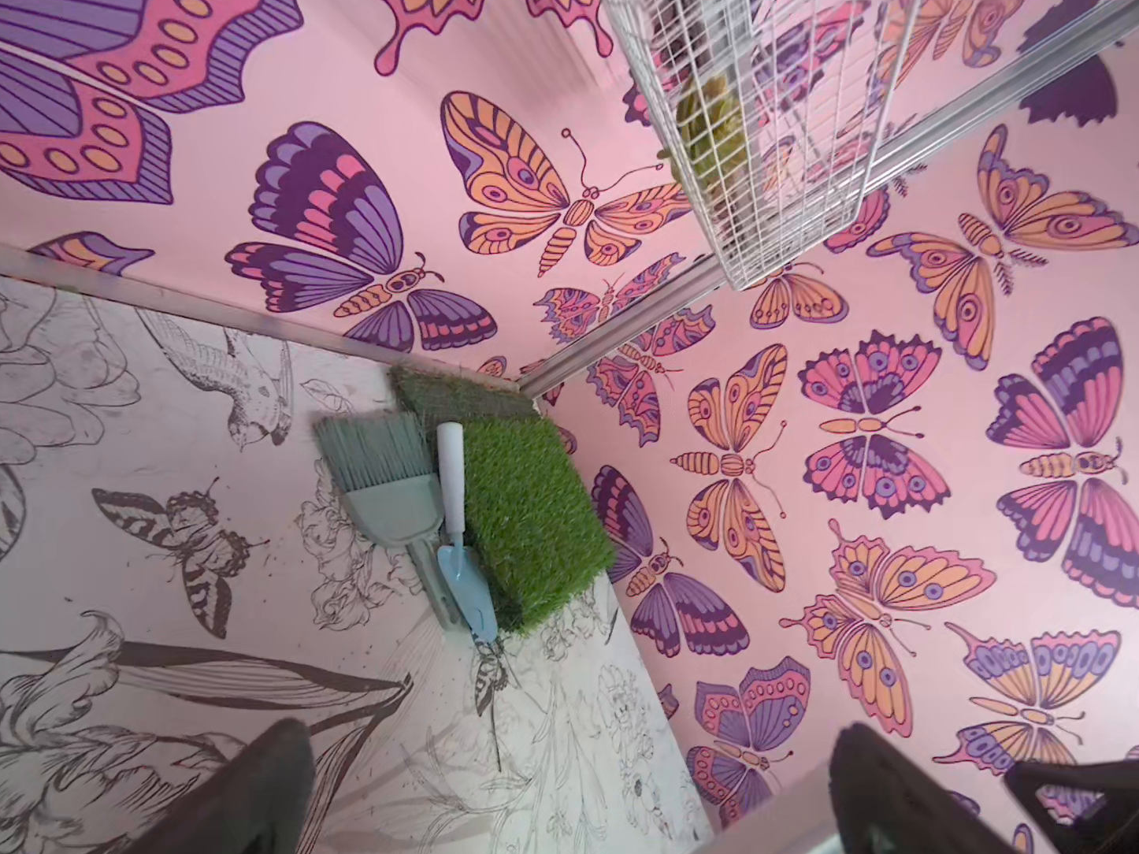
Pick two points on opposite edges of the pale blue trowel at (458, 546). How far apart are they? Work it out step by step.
Real size ≈ 19.2 cm
Endpoints: (438, 426), (475, 639)
Size in pixels = √((475 − 438)² + (639 − 426)²) = 216 px
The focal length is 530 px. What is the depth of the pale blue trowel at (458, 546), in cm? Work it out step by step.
Depth = focal length × real size ÷ size in pixels = 530 × 19.2 ÷ 216 = 47.1 cm
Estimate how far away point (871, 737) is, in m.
0.087
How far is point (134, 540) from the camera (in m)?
0.282
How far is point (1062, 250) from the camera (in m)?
0.650
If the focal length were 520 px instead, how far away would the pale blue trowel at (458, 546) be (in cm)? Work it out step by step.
Depth = focal length × real size ÷ size in pixels = 520 × 19.2 ÷ 216 = 46.2 cm
